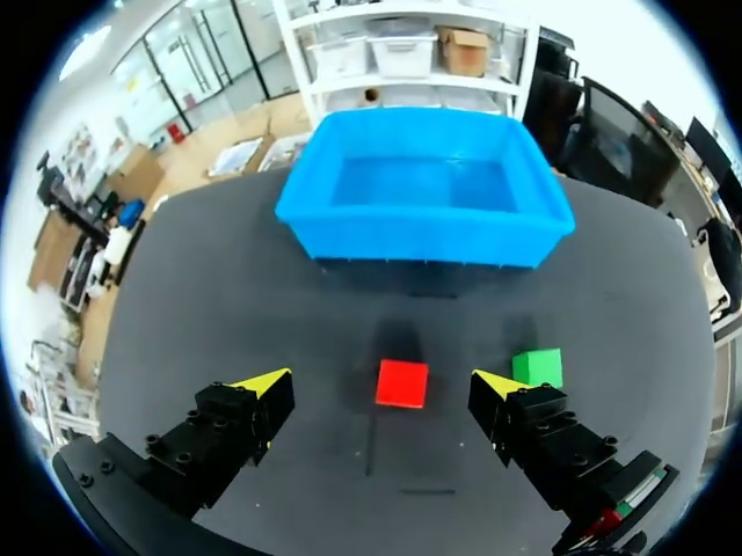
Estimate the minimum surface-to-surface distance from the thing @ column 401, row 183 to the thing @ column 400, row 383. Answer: approx. 0.086 m
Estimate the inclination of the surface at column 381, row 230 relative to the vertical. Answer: approx. 3°
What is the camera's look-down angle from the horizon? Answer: approx. 63°
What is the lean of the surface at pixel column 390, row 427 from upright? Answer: approx. 90°
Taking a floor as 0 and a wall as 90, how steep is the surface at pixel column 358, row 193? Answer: approx. 3°
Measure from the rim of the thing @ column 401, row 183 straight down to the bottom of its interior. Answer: approx. 0.069 m
